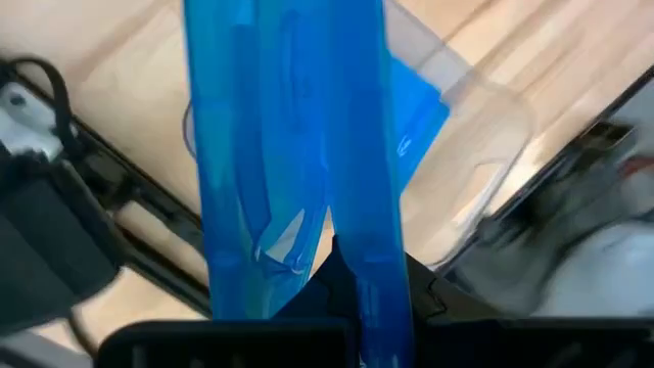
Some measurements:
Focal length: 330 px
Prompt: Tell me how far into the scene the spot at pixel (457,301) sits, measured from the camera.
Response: 6.4 cm

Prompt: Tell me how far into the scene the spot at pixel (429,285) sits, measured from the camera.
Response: 7.0 cm

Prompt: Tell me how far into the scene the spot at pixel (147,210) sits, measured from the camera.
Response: 30.2 cm

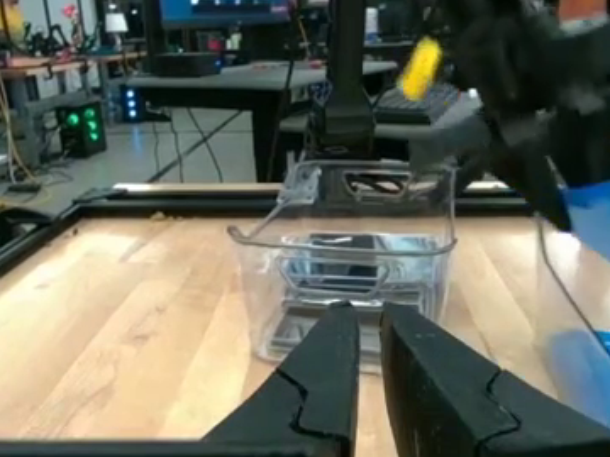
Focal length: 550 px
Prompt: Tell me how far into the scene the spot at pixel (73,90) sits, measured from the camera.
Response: 460.3 cm

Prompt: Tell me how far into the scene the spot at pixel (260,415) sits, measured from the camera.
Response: 6.3 cm

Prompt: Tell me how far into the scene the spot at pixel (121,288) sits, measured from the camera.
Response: 57.6 cm

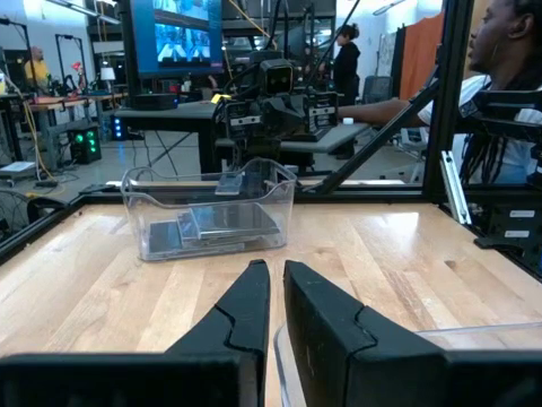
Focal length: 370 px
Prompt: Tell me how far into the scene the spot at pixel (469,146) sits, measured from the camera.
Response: 88.7 cm

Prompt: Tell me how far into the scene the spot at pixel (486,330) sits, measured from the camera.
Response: 38.8 cm

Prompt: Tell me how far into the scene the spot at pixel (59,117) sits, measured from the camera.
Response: 418.3 cm

